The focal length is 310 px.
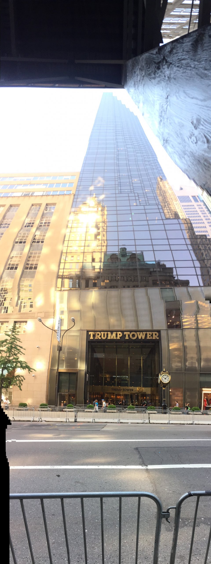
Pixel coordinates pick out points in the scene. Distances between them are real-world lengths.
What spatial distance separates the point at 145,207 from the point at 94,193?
33.4 feet

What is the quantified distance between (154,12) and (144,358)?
126 feet

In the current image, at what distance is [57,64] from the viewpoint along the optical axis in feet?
13.3

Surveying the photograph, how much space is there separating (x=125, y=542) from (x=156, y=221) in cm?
4586

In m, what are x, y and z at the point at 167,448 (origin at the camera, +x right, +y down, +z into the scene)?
(1.93, 5.17, 9.74)

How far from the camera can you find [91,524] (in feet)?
14.9

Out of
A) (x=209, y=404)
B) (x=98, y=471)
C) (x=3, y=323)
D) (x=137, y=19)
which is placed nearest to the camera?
(x=137, y=19)

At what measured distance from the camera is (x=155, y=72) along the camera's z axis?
106 inches

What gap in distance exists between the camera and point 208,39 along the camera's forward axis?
1806 mm

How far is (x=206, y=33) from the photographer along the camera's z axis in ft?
5.99

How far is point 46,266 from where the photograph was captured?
42.9 meters

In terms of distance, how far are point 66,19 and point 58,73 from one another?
2.24 ft

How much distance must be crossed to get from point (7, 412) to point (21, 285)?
807 inches

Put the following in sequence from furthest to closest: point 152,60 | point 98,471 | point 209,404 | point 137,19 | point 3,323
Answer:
point 3,323 > point 209,404 > point 98,471 > point 137,19 > point 152,60

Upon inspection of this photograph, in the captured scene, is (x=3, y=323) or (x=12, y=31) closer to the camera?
(x=12, y=31)

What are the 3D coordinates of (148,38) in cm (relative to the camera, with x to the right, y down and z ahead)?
(41, -233, 302)

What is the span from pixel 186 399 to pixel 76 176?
46.6 metres

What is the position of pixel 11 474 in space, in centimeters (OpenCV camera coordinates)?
(-201, 410, 671)

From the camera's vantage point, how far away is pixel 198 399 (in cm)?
3356

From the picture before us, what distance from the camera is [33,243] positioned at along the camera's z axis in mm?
46500

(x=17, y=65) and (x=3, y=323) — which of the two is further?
(x=3, y=323)

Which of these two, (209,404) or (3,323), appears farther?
(3,323)

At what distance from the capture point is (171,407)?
3173cm
